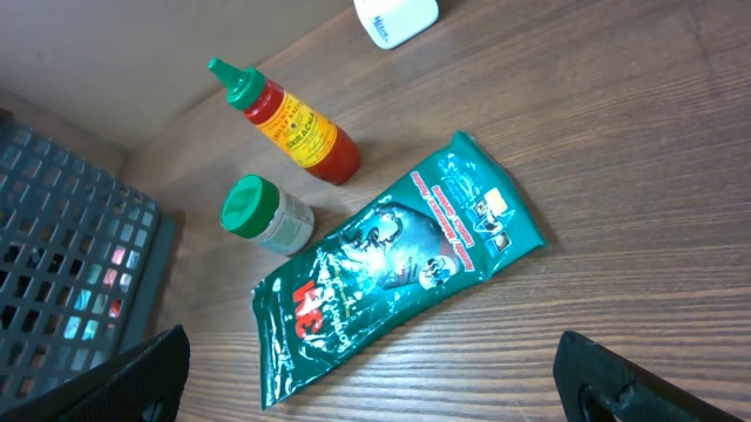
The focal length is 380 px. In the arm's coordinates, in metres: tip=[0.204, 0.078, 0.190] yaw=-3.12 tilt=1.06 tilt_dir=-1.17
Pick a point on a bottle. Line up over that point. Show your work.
Bottle: at (313, 141)
Where the gripper would land: (547, 395)
Offset right in the picture ≈ -0.161 m
Offset up in the picture ≈ 0.235 m
Picture right, in the arm's axes = (cos(yaw), sin(yaw)) = (cos(-3.12), sin(-3.12)) = (-1.000, -0.022)
Picture up, in the arm's axes = (-sin(yaw), cos(yaw)) = (0.022, -1.000)
Move = offset right · picture right + offset up · picture up = -0.161 · (-1.000, -0.022) + 0.235 · (0.022, -1.000) = (0.166, -0.231) m
Target = tip + move = (0.204, 0.078) + (0.166, -0.231) = (0.370, -0.153) m
Length of the move = √(0.166² + (-0.231)²) = 0.284 m
Lined up before moving (within 0.02 m)? 0.284 ≥ 0.02, so no
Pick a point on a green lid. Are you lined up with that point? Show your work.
Green lid: at (251, 203)
Where the gripper would land: (547, 395)
Offset right in the picture ≈ -0.227 m
Offset up in the picture ≈ 0.176 m
Picture right, in the arm's axes = (cos(yaw), sin(yaw)) = (cos(-3.12), sin(-3.12)) = (-1.000, -0.022)
Picture up, in the arm's axes = (-sin(yaw), cos(yaw)) = (0.022, -1.000)
Move = offset right · picture right + offset up · picture up = -0.227 · (-1.000, -0.022) + 0.176 · (0.022, -1.000) = (0.231, -0.171) m
Target = tip + move = (0.204, 0.078) + (0.231, -0.171) = (0.435, -0.093) m
Length of the move = √(0.231² + (-0.171)²) = 0.287 m
Lined up (within 0.02 m)? 0.287 ≥ 0.02, so no
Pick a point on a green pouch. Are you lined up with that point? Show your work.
Green pouch: at (444, 229)
Where the gripper would land: (547, 395)
Offset right in the picture ≈ -0.053 m
Offset up in the picture ≈ 0.128 m
Picture right, in the arm's axes = (cos(yaw), sin(yaw)) = (cos(-3.12), sin(-3.12)) = (-1.000, -0.022)
Picture up, in the arm's axes = (-sin(yaw), cos(yaw)) = (0.022, -1.000)
Move = offset right · picture right + offset up · picture up = -0.053 · (-1.000, -0.022) + 0.128 · (0.022, -1.000) = (0.056, -0.127) m
Target = tip + move = (0.204, 0.078) + (0.056, -0.127) = (0.260, -0.049) m
Length of the move = √(0.056² + (-0.127)²) = 0.139 m
Lined up (within 0.02 m)? 0.139 ≥ 0.02, so no
